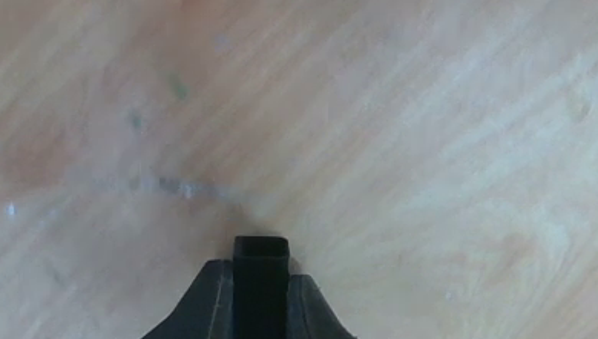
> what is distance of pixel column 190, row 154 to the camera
I'd estimate 5.6 in.
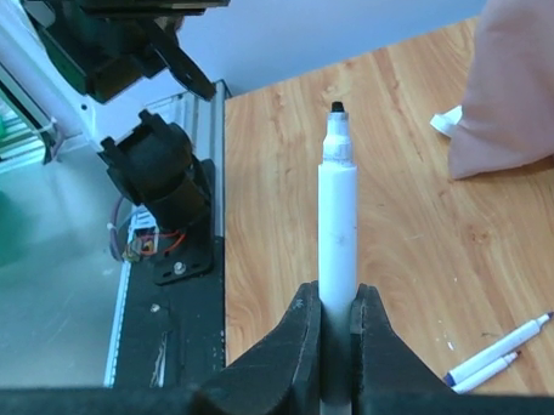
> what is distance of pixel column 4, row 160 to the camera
I'd estimate 38.0 in.
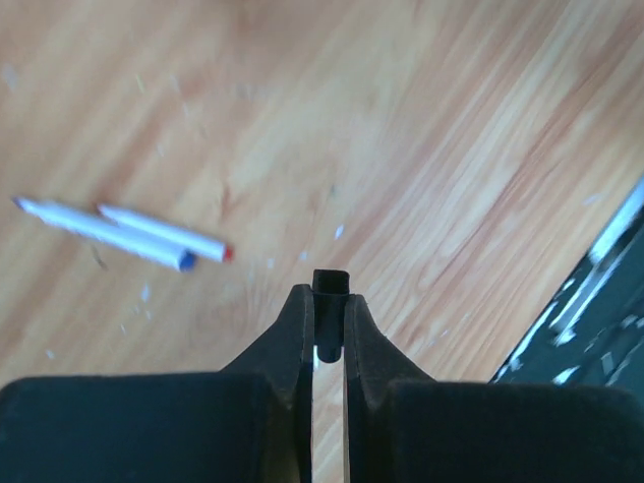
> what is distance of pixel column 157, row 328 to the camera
I'd estimate 10.8 in.
